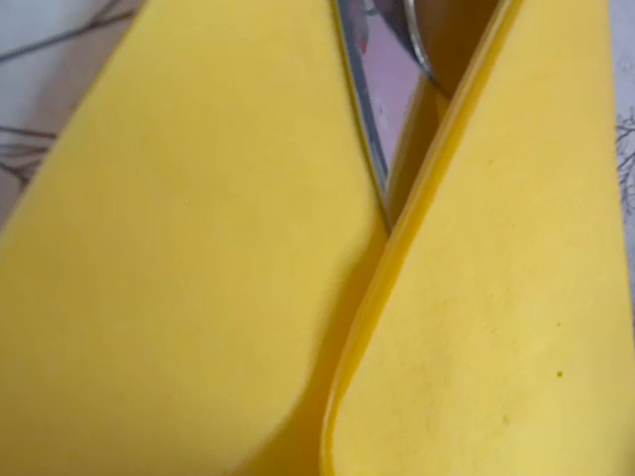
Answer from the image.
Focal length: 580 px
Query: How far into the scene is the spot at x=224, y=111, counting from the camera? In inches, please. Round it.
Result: I'd say 3 inches.
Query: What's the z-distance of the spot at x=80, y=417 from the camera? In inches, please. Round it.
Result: Depth: 3 inches.
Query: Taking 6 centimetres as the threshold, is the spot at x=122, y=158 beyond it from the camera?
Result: Yes
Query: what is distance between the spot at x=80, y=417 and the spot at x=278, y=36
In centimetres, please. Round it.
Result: It comes to 6 centimetres.
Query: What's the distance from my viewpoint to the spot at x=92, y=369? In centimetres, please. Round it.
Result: It's 8 centimetres away.
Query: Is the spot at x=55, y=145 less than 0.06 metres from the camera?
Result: No
